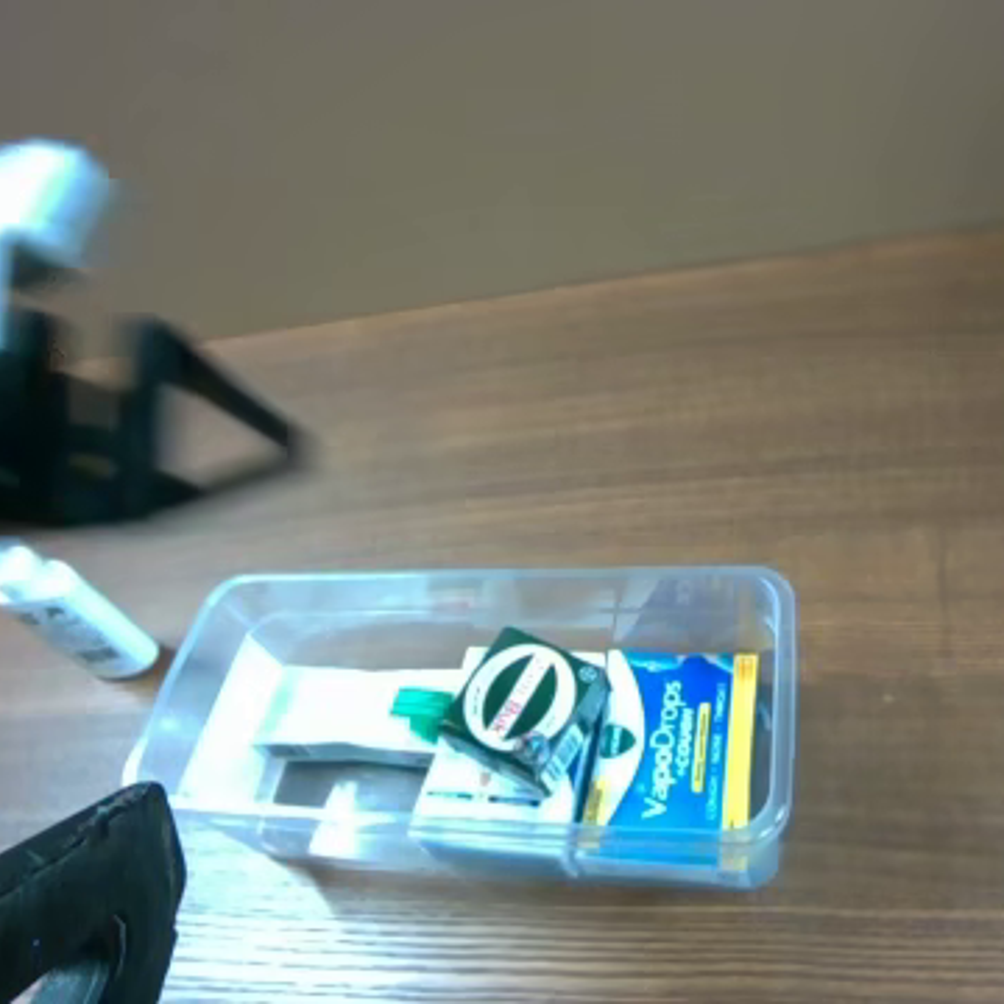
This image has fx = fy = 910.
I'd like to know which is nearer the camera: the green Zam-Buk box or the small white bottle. The green Zam-Buk box.
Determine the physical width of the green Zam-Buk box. 2.6 in.
